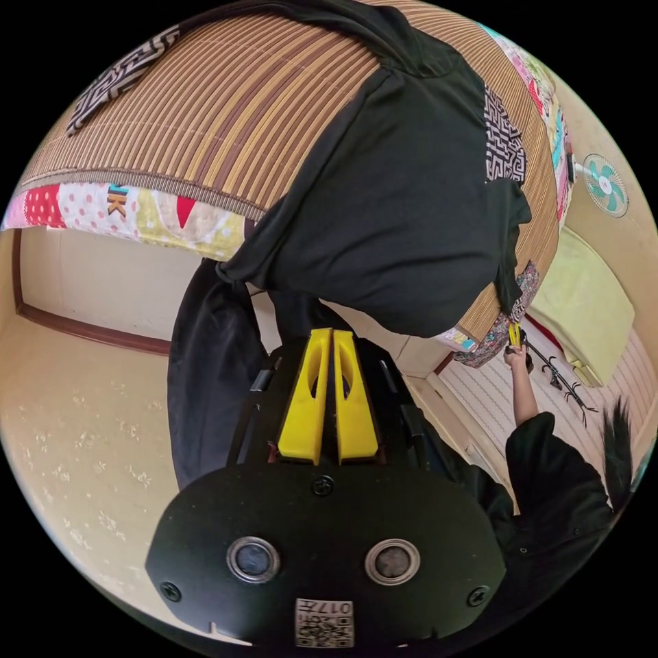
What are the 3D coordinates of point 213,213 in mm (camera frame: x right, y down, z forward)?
(-111, -116, 139)

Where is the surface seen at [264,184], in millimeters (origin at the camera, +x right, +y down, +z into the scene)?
(-63, -142, 142)

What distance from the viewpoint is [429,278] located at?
286 mm

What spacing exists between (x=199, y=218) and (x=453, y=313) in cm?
47.7

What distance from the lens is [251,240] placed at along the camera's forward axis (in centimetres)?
17.1

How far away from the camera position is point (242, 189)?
13.6 centimetres

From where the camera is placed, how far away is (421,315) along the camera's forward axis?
1.183 feet

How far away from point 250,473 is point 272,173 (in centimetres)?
21.6

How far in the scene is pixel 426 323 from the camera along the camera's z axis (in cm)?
39.0

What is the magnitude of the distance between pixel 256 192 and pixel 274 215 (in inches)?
1.18

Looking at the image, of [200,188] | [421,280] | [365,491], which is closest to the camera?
[365,491]

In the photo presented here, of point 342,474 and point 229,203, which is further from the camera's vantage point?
point 229,203

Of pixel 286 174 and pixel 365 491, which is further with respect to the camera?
pixel 286 174

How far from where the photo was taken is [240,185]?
0.133 meters

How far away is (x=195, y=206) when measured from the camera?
0.127 meters

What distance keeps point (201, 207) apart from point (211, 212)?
11mm

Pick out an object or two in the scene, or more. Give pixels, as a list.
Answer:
- striped bamboo mat [226,116]

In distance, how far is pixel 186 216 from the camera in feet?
0.428
